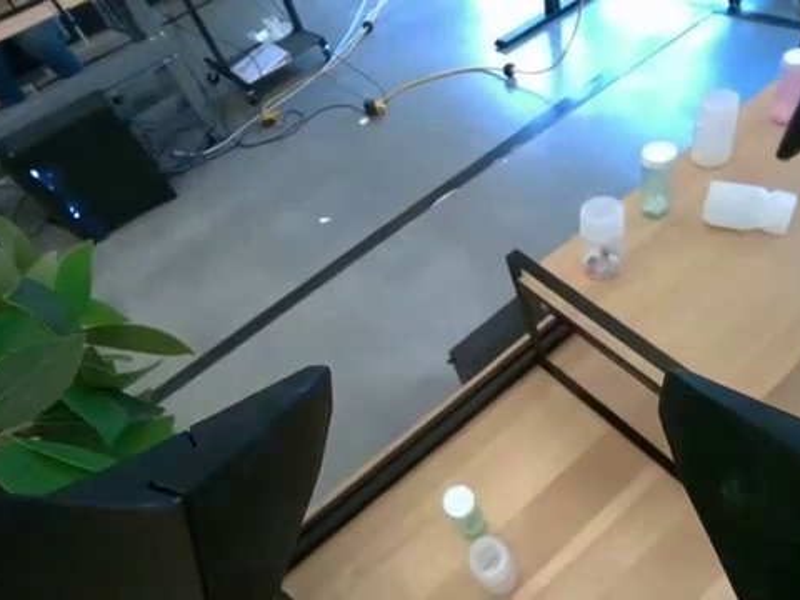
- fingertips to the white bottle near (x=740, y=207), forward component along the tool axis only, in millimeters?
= 332
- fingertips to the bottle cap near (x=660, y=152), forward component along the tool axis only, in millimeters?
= 341
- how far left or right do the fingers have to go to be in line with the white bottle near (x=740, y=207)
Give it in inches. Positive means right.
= 8.7
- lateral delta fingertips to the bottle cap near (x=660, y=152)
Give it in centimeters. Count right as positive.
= 15.5
